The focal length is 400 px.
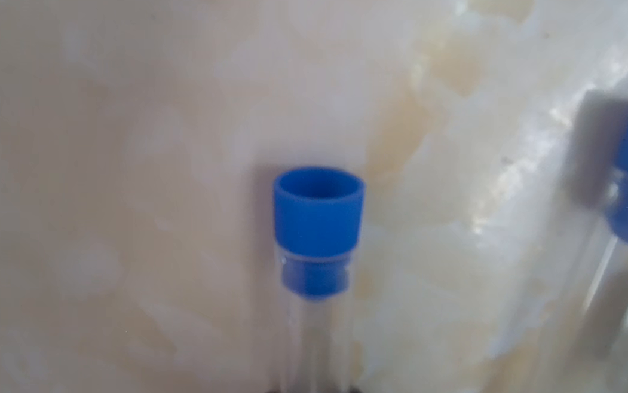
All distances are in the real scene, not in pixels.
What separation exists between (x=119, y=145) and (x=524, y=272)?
3.30 inches

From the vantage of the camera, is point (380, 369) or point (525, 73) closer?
point (525, 73)

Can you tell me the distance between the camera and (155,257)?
87mm

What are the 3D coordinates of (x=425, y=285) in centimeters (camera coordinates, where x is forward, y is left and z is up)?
(8.4, -2.3, -1.7)

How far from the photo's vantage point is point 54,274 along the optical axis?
0.301 feet

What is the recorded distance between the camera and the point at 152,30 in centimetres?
7.1

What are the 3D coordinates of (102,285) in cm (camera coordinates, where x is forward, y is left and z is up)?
(9.1, 4.8, -1.9)

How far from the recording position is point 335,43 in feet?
0.23

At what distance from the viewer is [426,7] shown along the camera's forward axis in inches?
2.57

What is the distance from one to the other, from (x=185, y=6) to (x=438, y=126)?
0.05m

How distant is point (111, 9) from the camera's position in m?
0.07

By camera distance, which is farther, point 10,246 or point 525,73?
point 10,246

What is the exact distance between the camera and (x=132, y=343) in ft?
0.32

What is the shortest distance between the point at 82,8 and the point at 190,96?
0.02 m

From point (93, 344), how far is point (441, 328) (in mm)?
82

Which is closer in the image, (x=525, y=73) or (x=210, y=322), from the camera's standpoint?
(x=525, y=73)

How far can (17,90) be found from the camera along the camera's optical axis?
0.253ft

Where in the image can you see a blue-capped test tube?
[319, 221]
